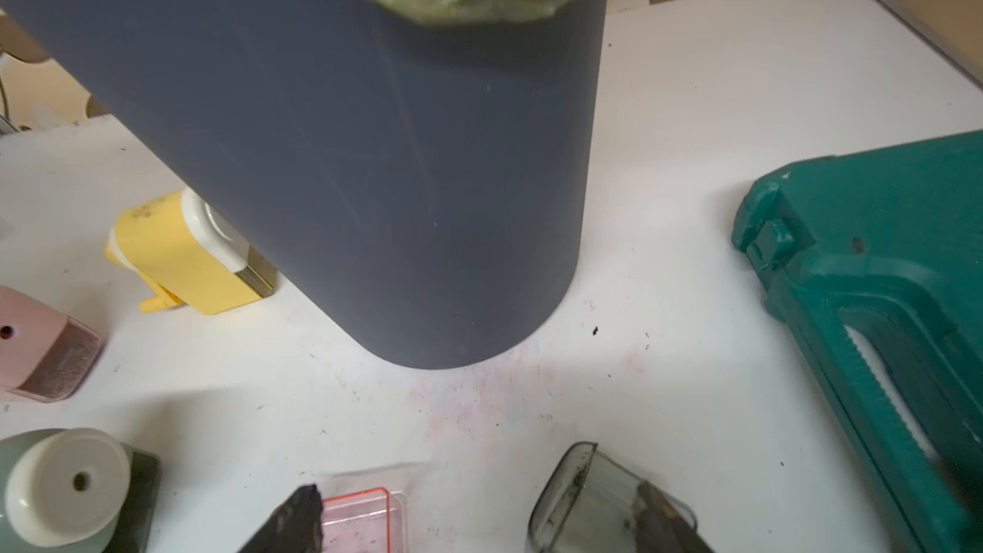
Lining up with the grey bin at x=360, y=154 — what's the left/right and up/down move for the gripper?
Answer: Left 0.035 meters, then up 0.069 meters.
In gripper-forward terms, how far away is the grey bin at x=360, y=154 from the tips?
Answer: 0.057 meters.
